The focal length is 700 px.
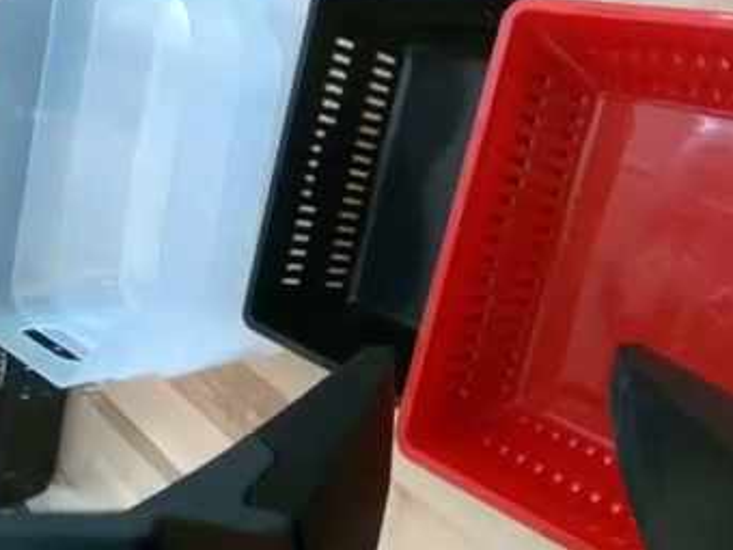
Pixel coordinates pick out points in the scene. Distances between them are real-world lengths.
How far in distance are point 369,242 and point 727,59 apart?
0.197 m

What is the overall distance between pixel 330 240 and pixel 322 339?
0.055 metres

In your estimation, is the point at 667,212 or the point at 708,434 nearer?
the point at 708,434

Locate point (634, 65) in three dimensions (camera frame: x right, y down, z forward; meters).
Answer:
(0.089, -0.069, 0.222)

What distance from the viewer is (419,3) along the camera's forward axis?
27.2cm

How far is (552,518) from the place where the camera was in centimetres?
20.5

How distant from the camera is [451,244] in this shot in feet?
0.738

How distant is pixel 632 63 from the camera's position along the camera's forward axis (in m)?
0.221

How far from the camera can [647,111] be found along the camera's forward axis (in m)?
0.251

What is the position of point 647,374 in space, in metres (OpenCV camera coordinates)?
(0.037, 0.013, 0.089)

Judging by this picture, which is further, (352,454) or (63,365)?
(63,365)

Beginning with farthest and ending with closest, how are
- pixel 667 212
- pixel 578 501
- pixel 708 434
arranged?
pixel 667 212 > pixel 578 501 > pixel 708 434

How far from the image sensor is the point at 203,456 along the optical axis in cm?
45.5

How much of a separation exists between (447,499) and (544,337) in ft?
0.314

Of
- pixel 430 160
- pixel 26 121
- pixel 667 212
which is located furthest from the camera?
pixel 26 121

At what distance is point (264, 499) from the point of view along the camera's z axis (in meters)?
0.062

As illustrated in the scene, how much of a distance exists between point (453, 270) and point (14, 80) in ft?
0.914

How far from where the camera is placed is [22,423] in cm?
56.4

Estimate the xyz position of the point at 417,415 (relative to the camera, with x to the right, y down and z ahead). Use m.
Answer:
(0.018, 0.047, 0.234)

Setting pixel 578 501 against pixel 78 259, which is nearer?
pixel 578 501

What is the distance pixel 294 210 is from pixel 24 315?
0.169 m

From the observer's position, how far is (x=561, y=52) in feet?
0.745

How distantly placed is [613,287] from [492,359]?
5.4 centimetres
